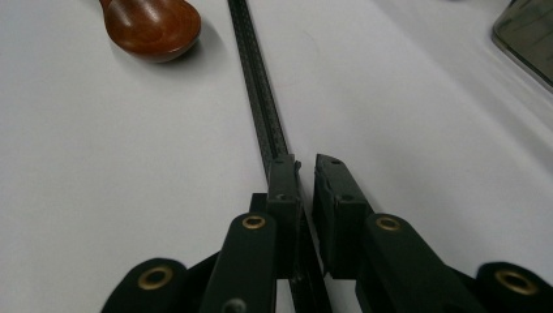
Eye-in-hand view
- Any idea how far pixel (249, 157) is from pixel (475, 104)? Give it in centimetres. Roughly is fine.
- Just about 10 centimetres.
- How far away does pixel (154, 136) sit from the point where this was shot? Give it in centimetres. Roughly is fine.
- Roughly 13 centimetres.
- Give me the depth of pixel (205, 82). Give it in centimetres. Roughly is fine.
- About 14 centimetres from the camera.
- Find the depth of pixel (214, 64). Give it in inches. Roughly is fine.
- About 6 inches.
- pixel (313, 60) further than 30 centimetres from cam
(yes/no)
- no
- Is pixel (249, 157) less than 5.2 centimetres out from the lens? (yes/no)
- no
